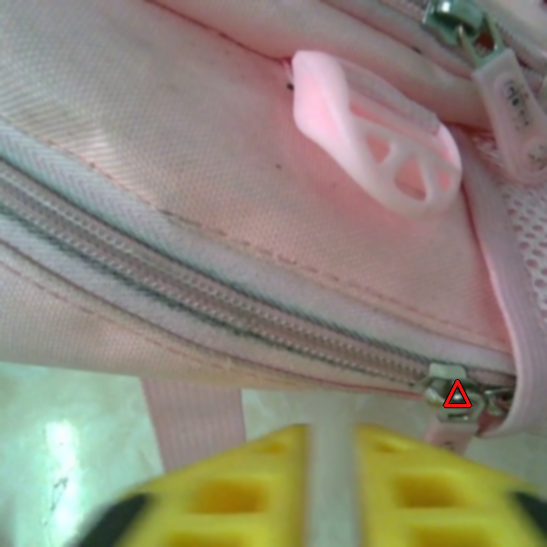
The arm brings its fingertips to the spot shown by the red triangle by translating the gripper one inch right, zero inches up and zero inches forward.
